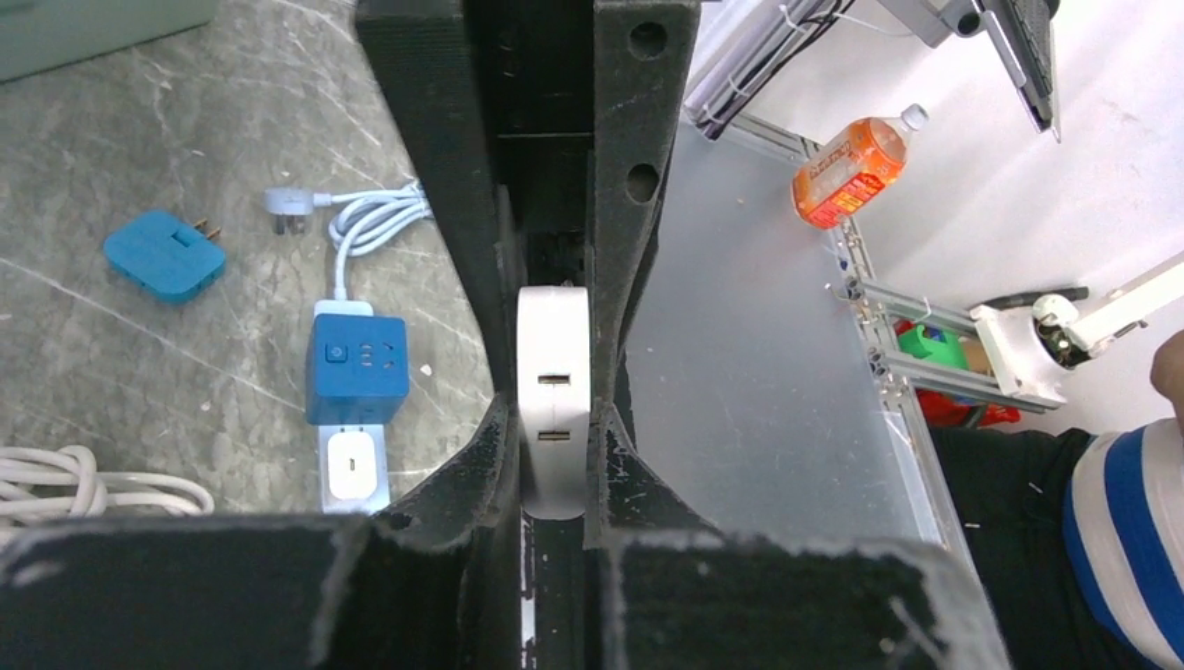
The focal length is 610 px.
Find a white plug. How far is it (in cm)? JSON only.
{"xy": [553, 306], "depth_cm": 13.8}
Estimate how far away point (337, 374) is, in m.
0.386
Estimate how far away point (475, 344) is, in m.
0.544
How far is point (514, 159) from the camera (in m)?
0.171
